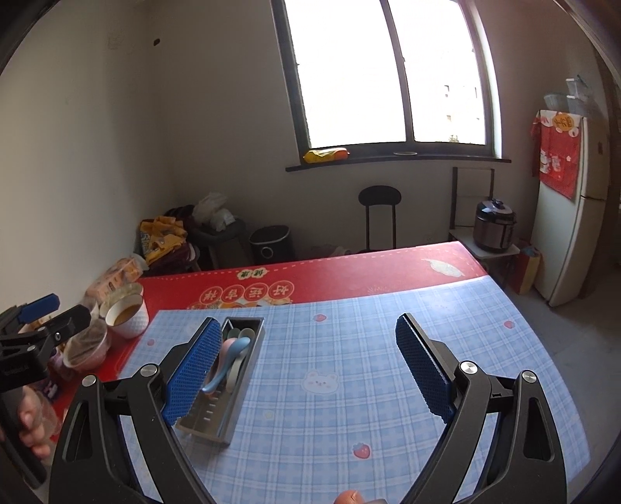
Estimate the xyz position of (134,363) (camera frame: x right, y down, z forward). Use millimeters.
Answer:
(-435, 270, 450)

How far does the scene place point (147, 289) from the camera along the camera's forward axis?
75.9 cm

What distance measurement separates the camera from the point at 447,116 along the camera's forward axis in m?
1.203

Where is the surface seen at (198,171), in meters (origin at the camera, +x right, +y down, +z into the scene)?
(-0.671, -0.537, 1.322)

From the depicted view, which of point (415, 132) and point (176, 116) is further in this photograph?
point (415, 132)

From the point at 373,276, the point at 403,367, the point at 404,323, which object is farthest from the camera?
the point at 373,276

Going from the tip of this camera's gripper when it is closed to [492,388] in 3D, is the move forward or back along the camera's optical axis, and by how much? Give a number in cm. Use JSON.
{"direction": "back", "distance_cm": 7.6}

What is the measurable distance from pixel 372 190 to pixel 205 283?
99.5 centimetres

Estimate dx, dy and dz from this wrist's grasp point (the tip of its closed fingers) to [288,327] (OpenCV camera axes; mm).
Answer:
(-39, 121, 393)

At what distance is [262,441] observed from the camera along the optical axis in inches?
11.62

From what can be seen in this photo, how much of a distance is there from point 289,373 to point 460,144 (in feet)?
5.543

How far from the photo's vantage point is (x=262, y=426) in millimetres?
320

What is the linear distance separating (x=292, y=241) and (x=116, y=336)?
1139mm

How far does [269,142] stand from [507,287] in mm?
1824

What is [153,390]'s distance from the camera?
0.199 ft

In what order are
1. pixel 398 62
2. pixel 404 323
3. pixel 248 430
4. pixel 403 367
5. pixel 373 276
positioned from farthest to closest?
1. pixel 398 62
2. pixel 373 276
3. pixel 403 367
4. pixel 248 430
5. pixel 404 323

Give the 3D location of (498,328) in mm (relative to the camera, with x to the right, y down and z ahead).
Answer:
(417, 154, 376)

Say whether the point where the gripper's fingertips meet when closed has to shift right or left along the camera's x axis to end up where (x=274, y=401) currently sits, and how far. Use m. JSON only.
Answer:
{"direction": "left", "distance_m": 0.055}

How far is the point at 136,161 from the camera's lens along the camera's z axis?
1.003 m

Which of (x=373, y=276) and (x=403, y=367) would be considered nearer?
(x=403, y=367)

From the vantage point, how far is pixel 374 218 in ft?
4.532

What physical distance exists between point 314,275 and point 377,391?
39.7 centimetres

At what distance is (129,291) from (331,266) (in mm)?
728

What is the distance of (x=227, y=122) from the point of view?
1185mm

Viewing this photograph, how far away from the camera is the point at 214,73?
1.027 m

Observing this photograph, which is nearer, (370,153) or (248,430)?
(248,430)

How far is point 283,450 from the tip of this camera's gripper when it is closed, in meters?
0.301
